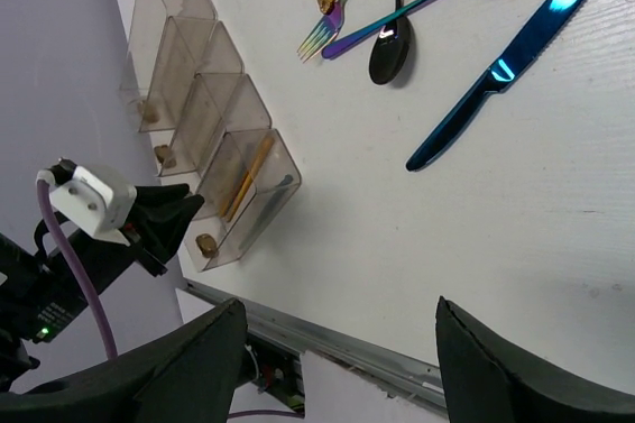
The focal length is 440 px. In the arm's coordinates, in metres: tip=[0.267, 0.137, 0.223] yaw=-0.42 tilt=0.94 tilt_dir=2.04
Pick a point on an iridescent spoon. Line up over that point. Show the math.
Iridescent spoon: at (334, 48)
Going straight down, the gripper lands at: (586, 207)
Error right in the picture ~ -0.241 m
Error up in the picture ~ 0.108 m
Picture right, in the arm's axes = (cos(yaw), sin(yaw)) = (cos(-0.42), sin(-0.42)) = (0.913, -0.408)
Picture up, in the arm's axes = (-sin(yaw), cos(yaw)) = (0.408, 0.913)
Move = error right * picture right + error up * picture up = -0.241 * (0.913, -0.408) + 0.108 * (0.408, 0.913) = (-0.176, 0.197) m
Target = tip + move = (0.267, 0.137) + (-0.176, 0.197) = (0.091, 0.334) m
Distance to move = sqrt((-0.176)**2 + 0.197**2) = 0.264 m
Lined up already (within 0.02 m)? 0.264 >= 0.02, so no
